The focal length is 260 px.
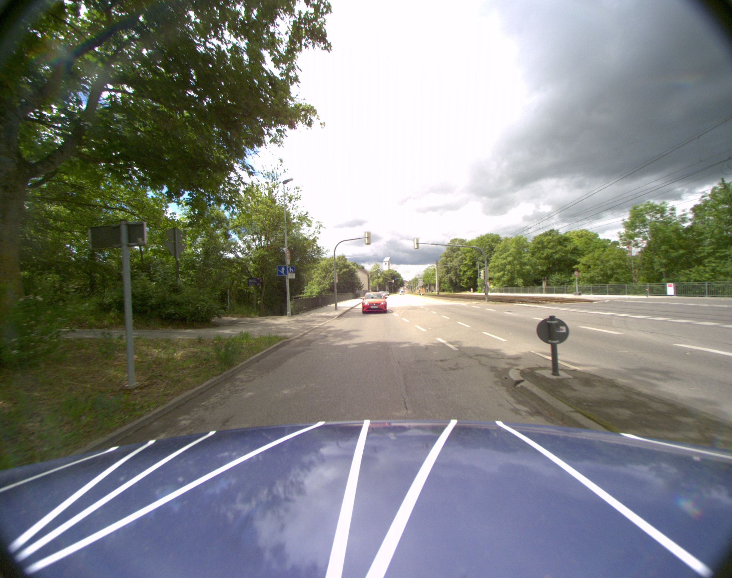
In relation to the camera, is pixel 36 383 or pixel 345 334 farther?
pixel 345 334

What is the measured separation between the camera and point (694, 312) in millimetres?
13737

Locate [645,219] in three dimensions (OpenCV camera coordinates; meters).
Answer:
(29.34, -7.66, 27.09)

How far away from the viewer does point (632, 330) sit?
376 inches

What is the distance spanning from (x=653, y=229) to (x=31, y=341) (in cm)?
3913

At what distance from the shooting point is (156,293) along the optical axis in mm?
10247

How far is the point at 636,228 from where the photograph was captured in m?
25.8

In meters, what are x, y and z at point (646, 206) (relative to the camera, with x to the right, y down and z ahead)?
(28.10, -8.60, 25.94)

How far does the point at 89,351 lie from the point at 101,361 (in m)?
1.20

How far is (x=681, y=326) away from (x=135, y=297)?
20.1 meters

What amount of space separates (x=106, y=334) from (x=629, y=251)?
45296mm

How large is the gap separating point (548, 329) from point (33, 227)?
2102 centimetres

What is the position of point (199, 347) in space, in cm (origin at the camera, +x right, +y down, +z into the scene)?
(-432, 143, 662)

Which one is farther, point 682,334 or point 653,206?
point 653,206

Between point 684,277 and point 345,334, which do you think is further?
point 684,277

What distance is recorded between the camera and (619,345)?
7.43 m

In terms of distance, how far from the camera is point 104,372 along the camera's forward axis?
416cm

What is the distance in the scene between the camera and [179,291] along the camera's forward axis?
423 inches

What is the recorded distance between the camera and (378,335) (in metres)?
10.7

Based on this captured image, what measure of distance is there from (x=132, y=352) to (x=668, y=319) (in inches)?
747

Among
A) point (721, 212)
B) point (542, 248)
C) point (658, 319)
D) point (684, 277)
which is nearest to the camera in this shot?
point (658, 319)

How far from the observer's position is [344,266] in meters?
50.3

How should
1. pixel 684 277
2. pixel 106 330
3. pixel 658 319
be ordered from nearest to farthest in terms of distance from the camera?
1. pixel 106 330
2. pixel 658 319
3. pixel 684 277
